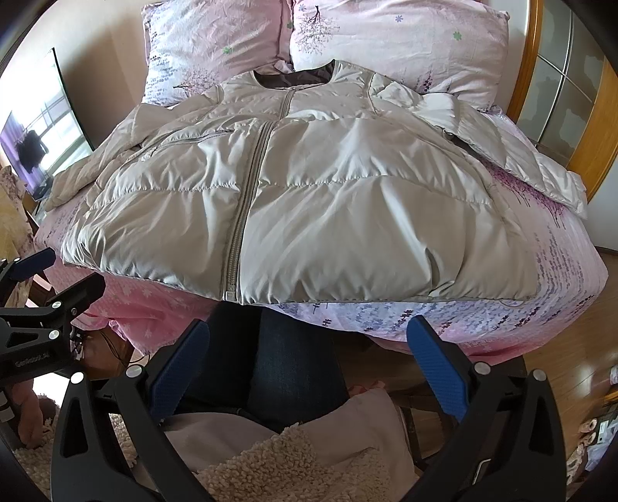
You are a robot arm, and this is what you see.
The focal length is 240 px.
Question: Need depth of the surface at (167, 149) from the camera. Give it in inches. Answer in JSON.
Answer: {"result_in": 9.3}

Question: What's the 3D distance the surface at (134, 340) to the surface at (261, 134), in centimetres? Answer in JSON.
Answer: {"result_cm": 58.7}

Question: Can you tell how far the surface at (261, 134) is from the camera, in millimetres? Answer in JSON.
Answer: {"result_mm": 220}

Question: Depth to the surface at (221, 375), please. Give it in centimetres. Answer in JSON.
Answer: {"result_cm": 33.4}

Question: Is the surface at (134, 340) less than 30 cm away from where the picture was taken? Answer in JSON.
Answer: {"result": false}

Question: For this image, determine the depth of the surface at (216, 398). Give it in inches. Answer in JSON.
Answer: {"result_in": 11.8}

